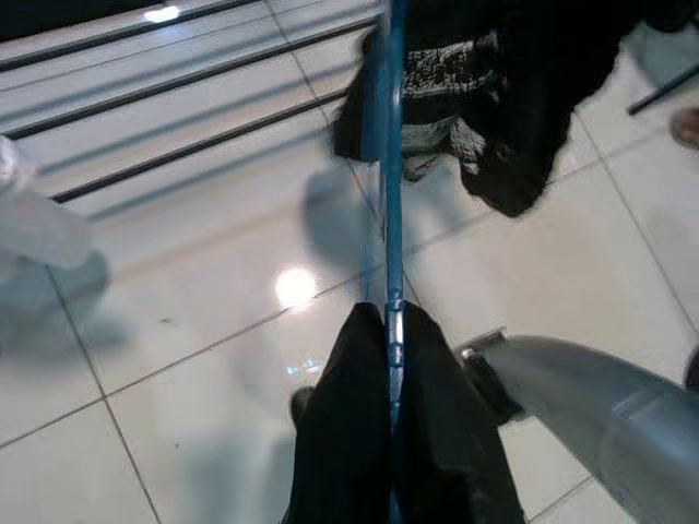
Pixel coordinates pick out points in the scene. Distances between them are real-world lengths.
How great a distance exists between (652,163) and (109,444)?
1140 millimetres

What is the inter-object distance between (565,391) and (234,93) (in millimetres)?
692

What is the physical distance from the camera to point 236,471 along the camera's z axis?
26.65 inches

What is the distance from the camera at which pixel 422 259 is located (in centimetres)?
79.9

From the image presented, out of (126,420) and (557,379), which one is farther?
(126,420)

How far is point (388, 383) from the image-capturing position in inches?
2.86

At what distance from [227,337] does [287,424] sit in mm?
166

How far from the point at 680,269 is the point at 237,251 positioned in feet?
2.871

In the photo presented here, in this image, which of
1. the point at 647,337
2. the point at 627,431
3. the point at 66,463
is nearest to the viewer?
the point at 627,431

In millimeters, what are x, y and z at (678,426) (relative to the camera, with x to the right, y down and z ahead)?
(217, 110, 297)

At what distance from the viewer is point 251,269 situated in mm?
737

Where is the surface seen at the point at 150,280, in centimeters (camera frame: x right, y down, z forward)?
(-32.0, 2.9, 70.5)

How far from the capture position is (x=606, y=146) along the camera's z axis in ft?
3.045

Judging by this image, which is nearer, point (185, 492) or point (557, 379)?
point (557, 379)

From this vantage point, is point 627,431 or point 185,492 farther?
point 185,492

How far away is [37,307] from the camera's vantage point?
669 mm

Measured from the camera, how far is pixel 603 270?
0.871m

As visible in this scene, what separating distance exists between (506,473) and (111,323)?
732mm

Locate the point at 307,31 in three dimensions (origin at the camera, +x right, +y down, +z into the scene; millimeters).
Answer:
(-85, -433, 835)

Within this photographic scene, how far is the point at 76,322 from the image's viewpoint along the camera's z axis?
26.60 inches

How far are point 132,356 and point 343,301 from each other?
33.8 cm

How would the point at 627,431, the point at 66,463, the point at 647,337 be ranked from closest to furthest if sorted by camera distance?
the point at 627,431 → the point at 66,463 → the point at 647,337

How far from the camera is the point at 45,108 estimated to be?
716mm
